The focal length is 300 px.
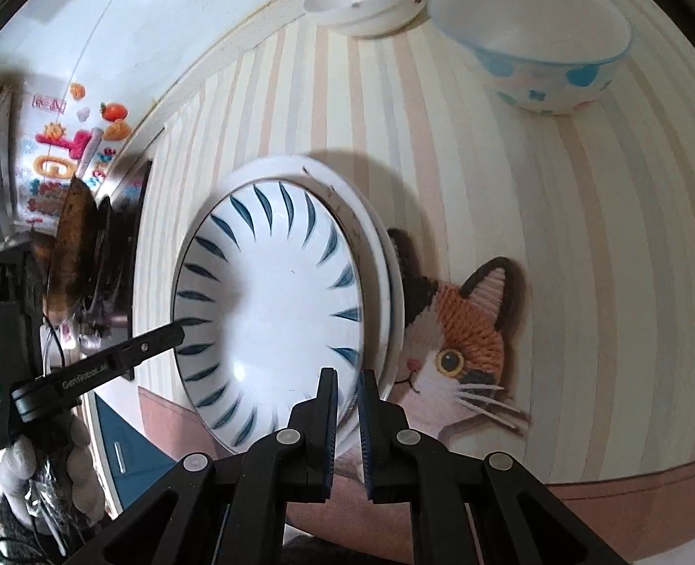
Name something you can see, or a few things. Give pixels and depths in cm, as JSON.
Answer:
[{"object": "leaf plate", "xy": [269, 311], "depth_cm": 18.1}]

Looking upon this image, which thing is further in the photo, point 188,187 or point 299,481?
point 188,187

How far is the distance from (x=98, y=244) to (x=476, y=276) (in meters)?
0.582

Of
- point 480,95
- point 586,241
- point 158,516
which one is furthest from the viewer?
point 480,95

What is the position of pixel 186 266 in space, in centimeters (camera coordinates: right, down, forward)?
(-12.1, -1.3, 20.5)

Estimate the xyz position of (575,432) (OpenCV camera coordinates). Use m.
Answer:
(0.127, 0.080, 0.116)

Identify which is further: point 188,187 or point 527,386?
point 188,187

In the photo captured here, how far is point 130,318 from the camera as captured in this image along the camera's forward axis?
424 mm

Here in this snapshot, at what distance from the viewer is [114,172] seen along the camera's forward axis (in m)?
0.563

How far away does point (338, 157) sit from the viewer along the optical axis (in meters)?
0.218

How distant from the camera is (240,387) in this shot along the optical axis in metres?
0.187

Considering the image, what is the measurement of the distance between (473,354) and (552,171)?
0.118 metres

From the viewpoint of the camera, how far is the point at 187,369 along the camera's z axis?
0.195 m

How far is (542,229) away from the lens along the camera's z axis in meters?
0.141

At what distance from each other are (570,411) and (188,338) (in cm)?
25.6

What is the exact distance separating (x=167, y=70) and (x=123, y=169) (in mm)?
348

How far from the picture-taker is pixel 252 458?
61 mm

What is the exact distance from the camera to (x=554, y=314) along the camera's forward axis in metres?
0.134
